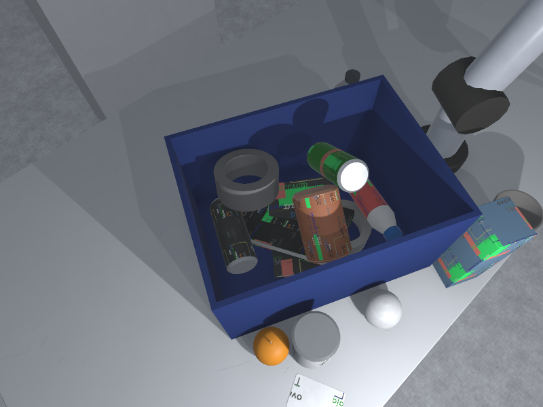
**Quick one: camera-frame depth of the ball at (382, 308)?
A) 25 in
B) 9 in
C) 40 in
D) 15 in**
A) 25 in

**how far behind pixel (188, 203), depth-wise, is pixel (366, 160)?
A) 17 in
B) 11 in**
B) 11 in

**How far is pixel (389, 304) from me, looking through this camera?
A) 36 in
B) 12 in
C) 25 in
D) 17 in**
C) 25 in

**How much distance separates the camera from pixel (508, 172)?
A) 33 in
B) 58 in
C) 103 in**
A) 33 in

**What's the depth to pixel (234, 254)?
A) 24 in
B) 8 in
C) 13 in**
A) 24 in

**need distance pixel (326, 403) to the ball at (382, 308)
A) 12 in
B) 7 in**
B) 7 in

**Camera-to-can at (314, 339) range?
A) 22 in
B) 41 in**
A) 22 in

